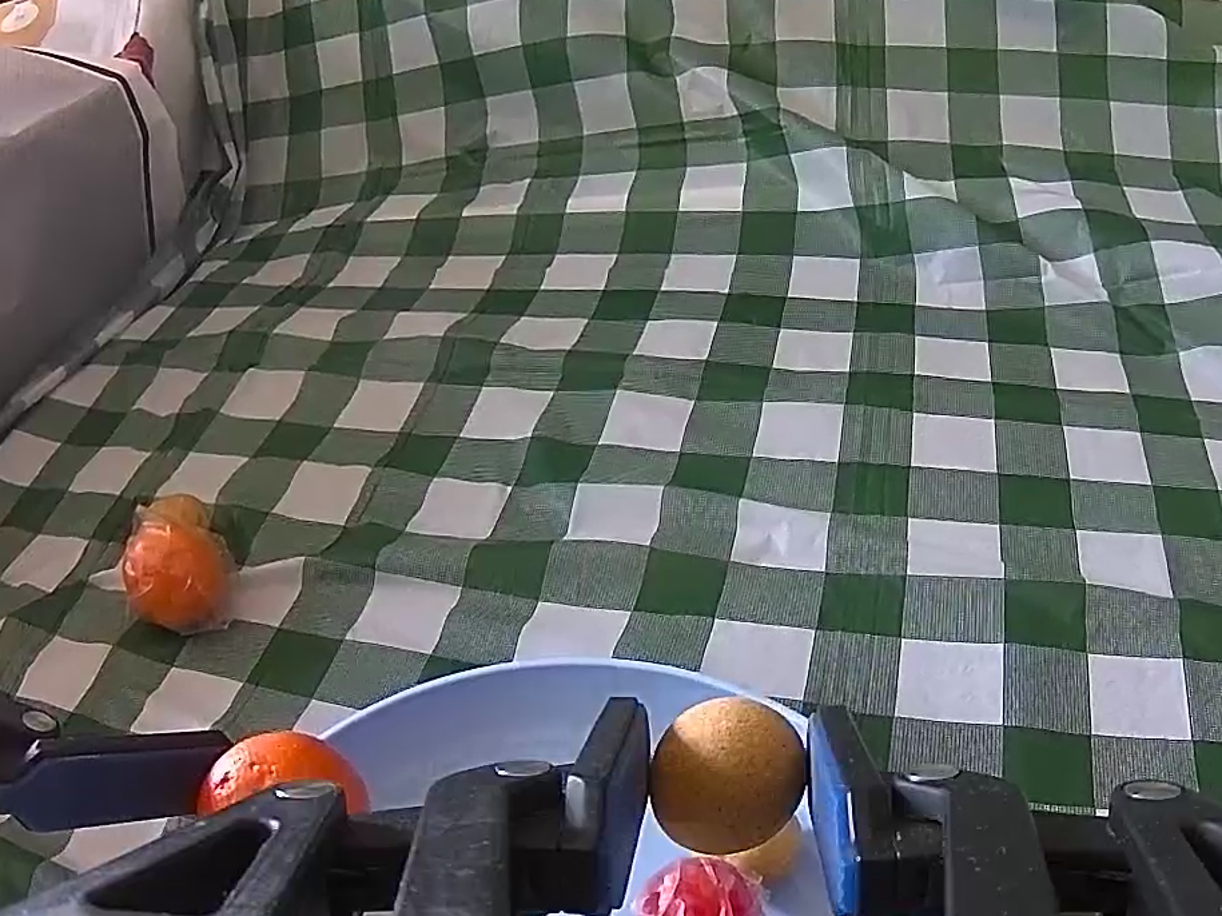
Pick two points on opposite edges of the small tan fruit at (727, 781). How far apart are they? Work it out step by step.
Actual span ≈ 2.0 cm
Edge pixels: (727, 699), (727, 855)
Span in pixels = 855 − 699 = 156 px
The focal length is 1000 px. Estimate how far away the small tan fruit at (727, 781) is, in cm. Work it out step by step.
Distance = focal length × actual span ÷ span in pixels = 1000 × 2.0 ÷ 156 = 12.8 cm
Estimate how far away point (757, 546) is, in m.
0.348
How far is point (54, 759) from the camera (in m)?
0.147
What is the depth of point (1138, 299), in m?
0.428
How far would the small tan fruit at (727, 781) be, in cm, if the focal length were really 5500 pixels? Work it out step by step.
Distance = focal length × actual span ÷ span in pixels = 5500 × 2.0 ÷ 156 = 70.5 cm
